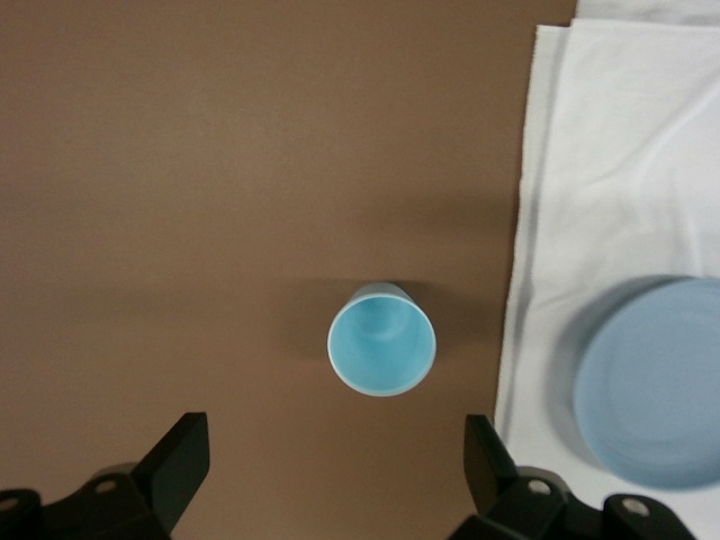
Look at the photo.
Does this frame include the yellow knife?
no
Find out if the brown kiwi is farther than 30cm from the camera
I don't see a brown kiwi.
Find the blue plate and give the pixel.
<659, 383>
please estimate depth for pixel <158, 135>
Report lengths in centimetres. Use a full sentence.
The image puts pixel <158, 135> at a depth of 35.3cm.
